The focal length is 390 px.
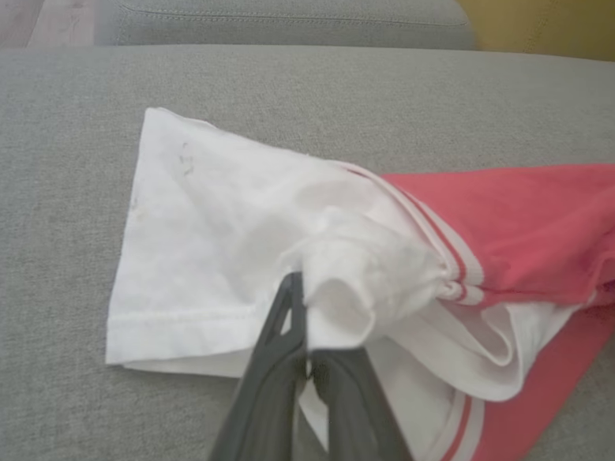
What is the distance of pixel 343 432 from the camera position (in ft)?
0.20

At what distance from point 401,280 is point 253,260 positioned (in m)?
0.05

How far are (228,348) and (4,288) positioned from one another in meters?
0.10

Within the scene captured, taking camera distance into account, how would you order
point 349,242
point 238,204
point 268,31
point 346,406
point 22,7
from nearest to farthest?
point 346,406, point 349,242, point 238,204, point 268,31, point 22,7

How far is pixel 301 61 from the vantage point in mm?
330

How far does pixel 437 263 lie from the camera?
105 mm

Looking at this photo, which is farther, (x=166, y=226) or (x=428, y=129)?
(x=428, y=129)

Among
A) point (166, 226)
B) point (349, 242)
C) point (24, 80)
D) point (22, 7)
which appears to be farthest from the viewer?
point (22, 7)

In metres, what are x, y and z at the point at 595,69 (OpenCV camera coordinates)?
(0.314, -0.176, 0.419)

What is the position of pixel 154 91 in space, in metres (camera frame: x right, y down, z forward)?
(-0.105, -0.095, 0.266)

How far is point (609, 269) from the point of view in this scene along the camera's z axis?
0.14 metres

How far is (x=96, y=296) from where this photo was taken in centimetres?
15.7

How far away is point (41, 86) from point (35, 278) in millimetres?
169

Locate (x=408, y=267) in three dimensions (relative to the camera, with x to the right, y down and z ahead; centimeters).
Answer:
(2.5, 0.9, 9.5)

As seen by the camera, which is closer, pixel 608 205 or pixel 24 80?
pixel 608 205

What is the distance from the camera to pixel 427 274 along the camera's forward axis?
100mm

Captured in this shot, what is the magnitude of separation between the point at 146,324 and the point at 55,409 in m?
0.04

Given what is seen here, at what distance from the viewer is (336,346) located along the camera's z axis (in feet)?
0.26

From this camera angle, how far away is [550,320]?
0.13 meters

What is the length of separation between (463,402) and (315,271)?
75mm

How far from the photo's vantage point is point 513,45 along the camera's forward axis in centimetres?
62.8

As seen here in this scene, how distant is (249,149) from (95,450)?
0.12m

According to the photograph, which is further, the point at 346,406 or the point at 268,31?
the point at 268,31
